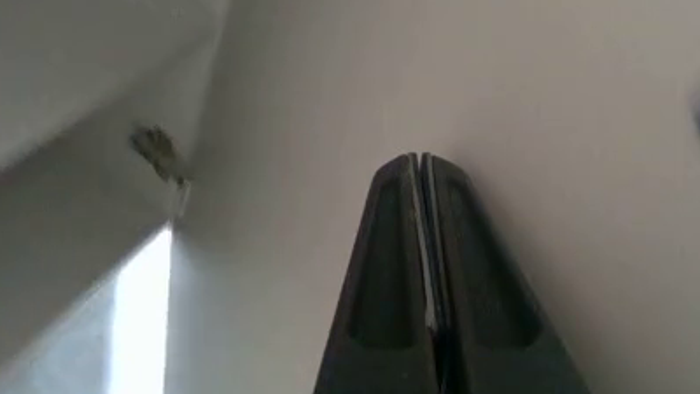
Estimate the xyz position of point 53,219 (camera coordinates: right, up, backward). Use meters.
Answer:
(-0.314, -0.024, -0.618)

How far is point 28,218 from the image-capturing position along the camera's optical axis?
608mm

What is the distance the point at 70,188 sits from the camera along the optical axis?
64.6 centimetres

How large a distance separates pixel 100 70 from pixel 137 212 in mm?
281

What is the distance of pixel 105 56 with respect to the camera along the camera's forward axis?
0.404 m

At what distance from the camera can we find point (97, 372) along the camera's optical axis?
66.2 cm

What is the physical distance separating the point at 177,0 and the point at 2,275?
32.4 centimetres

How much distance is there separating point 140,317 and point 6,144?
1.398ft

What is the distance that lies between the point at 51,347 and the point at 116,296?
0.091 meters

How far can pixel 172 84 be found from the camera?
514 mm

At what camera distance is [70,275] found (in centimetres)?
59.1

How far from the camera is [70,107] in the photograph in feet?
1.210

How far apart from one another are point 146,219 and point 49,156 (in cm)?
13.0

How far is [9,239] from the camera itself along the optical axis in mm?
587

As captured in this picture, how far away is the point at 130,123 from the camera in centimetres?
57.1

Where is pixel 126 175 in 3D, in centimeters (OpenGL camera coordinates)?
(-24.0, 2.3, -62.9)

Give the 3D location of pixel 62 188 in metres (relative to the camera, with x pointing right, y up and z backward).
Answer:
(-0.316, 0.010, -0.641)
